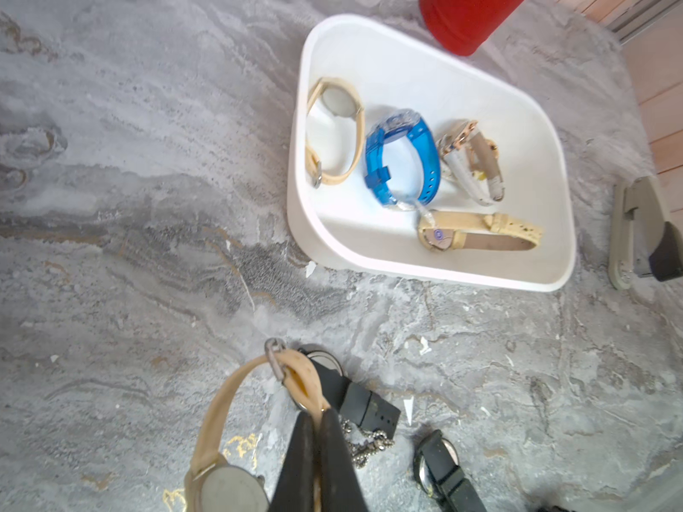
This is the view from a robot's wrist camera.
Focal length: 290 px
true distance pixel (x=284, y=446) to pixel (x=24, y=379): 15 centimeters.
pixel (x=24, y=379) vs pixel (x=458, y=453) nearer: Pixel (x=24, y=379).
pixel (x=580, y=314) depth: 35 centimeters.
